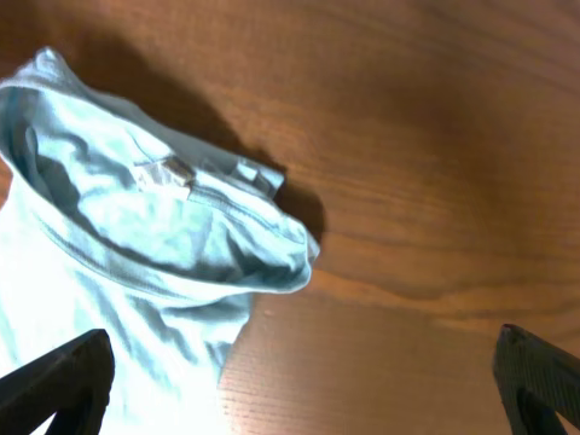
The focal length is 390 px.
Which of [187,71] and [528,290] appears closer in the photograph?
[187,71]

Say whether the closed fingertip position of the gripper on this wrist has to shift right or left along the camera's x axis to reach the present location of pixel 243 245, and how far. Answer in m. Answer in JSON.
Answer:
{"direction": "left", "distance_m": 0.033}

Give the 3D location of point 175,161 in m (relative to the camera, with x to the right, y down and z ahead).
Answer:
(-0.066, -0.032, 0.227)

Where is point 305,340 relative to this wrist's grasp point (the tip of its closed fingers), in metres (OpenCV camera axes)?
(0.009, 0.053, 0.184)

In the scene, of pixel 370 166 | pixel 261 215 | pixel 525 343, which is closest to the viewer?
pixel 525 343

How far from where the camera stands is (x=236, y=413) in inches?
10.85

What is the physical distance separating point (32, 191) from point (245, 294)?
5.72 inches

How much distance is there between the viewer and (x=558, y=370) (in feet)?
0.234

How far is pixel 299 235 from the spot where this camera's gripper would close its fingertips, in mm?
160

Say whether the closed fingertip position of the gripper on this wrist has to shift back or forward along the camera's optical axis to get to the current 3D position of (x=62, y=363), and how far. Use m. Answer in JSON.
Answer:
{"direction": "back", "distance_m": 0.017}

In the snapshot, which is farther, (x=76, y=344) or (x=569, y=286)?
(x=569, y=286)

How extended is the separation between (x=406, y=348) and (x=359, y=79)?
0.199 m

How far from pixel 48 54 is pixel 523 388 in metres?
0.252

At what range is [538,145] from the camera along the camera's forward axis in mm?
292

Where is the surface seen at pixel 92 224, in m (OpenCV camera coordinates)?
(-0.127, 0.004, 0.255)

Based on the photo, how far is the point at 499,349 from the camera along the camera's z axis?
9.3 cm

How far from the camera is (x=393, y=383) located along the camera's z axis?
285 millimetres

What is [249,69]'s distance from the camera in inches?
10.71

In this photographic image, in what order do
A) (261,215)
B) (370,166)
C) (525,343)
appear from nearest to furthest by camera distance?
(525,343)
(261,215)
(370,166)

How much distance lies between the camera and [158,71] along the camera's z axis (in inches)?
10.52

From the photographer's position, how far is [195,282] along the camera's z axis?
253 millimetres

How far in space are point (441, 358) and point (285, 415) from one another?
0.122 m

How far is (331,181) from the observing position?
0.278 m

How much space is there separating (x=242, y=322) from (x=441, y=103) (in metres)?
0.213

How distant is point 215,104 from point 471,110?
187 millimetres

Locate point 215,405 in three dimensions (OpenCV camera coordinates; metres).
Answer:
(-0.052, 0.131, 0.274)
